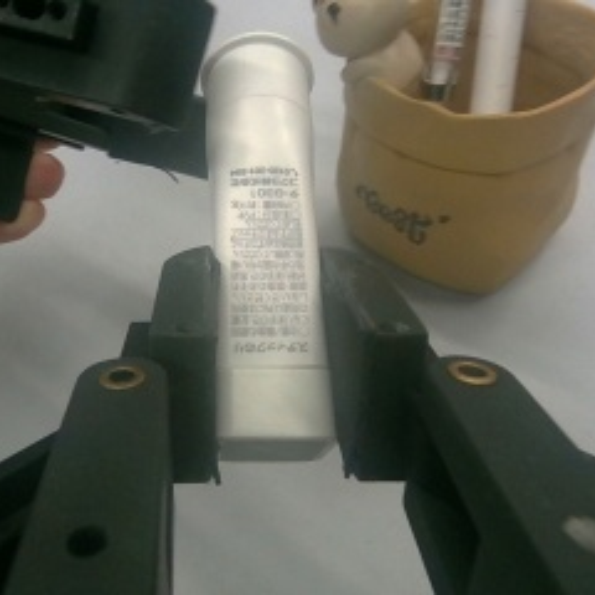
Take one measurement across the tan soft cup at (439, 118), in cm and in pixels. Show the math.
Real span ≈ 7.3 cm
Edges: (349, 86), (578, 168)
Span in the image = √((578 − 349)² + (168 − 86)²) = 243 px
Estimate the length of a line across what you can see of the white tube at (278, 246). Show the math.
Real span ≈ 1.6 cm
Edges: (217, 250), (316, 245)
Span in the image = √((316 − 217)² + (250 − 245)²) = 99 px
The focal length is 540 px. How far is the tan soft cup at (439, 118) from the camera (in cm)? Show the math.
Depth = focal length × real span ÷ span in the image = 540 × 7.3 ÷ 243 = 16.2 cm
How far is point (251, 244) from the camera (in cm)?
8.9
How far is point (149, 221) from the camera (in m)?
0.26
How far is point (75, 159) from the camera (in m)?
0.31
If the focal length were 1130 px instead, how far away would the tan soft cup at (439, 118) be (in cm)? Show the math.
Depth = focal length × real span ÷ span in the image = 1130 × 7.3 ÷ 243 = 33.9 cm
